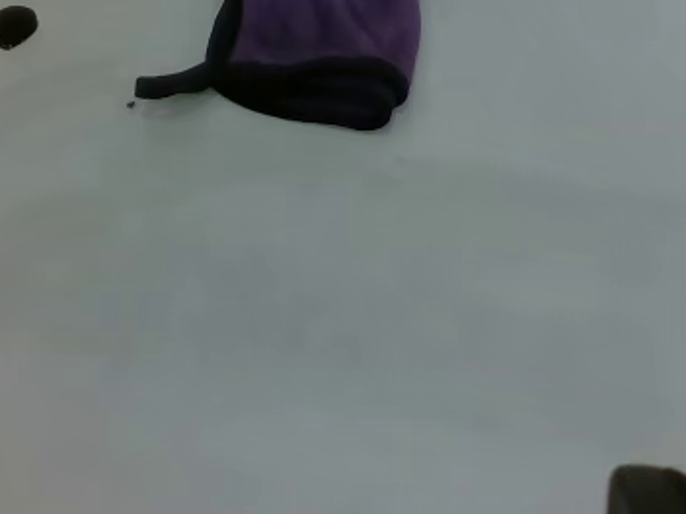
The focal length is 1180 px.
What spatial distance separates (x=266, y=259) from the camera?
1.751 ft

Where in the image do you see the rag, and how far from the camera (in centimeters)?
(314, 8), 57.9 centimeters

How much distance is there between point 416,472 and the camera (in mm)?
484

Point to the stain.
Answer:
(10,28)

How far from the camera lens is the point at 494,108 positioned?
57.0cm

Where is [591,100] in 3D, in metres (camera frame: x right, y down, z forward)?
(0.119, -0.076, 0.569)

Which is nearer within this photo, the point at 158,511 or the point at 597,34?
the point at 158,511

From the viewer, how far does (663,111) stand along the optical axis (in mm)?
565

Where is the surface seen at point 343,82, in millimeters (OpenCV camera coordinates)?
(0, -83, 560)

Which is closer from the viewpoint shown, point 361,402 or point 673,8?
point 361,402

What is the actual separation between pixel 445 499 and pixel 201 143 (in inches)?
8.12

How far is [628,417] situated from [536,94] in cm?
16.8

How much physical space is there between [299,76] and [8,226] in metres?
0.152

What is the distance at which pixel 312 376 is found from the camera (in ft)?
1.659

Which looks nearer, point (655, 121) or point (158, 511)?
point (158, 511)

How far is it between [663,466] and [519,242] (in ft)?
0.378

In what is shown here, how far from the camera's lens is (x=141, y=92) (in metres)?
0.575

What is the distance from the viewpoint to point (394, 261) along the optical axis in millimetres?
531

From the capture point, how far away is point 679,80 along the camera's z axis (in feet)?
1.879
